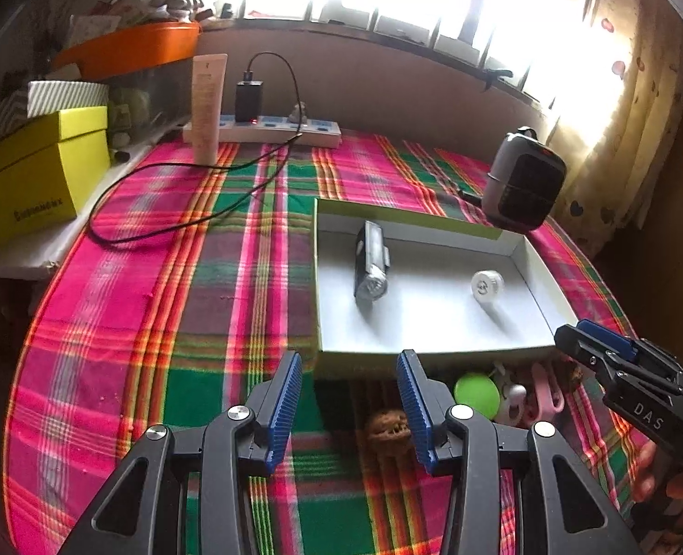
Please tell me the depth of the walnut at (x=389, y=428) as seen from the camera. Approx. 12.9 centimeters.
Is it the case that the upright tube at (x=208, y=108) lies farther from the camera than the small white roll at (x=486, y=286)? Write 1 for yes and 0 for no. 1
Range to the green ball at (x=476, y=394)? Approx. 14.3 centimeters.
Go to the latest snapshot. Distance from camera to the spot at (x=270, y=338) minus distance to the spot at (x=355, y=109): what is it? Approx. -36.5 centimeters.
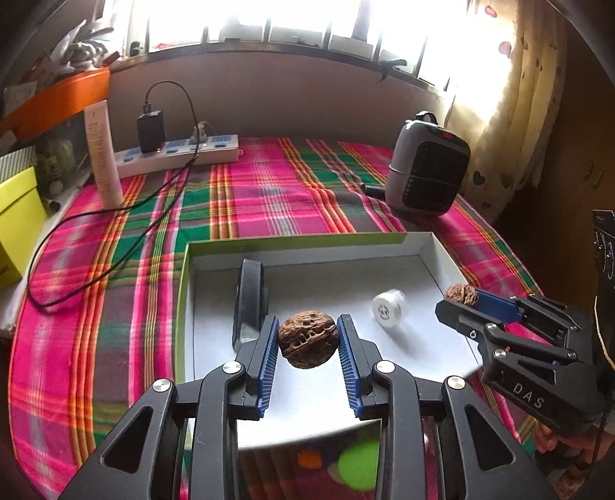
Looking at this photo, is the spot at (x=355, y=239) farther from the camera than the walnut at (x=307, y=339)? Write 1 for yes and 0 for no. 1
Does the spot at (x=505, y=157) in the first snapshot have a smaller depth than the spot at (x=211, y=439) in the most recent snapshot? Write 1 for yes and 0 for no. 0
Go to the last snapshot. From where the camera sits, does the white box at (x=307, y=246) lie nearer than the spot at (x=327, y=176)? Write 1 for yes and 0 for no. 1
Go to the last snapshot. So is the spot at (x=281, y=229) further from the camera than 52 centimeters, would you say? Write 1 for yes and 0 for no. 0
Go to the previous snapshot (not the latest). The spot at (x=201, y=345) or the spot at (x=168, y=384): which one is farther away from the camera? The spot at (x=201, y=345).
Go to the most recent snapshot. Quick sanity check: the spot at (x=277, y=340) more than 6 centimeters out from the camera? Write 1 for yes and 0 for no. 1
